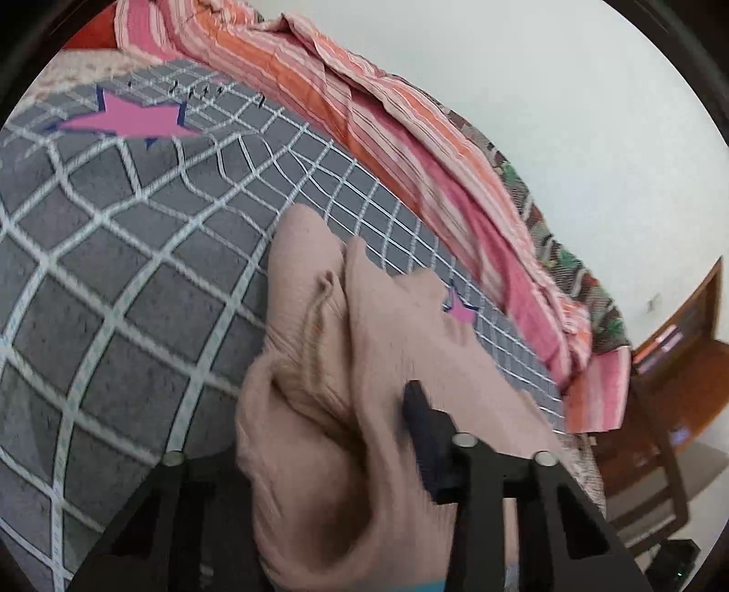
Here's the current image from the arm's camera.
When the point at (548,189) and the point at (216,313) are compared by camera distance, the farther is the point at (548,189).
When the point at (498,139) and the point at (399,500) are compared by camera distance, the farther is the point at (498,139).
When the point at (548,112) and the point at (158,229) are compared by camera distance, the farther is the point at (548,112).
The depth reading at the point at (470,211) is 0.434 m.
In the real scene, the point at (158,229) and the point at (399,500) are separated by 0.159 m, point to point.
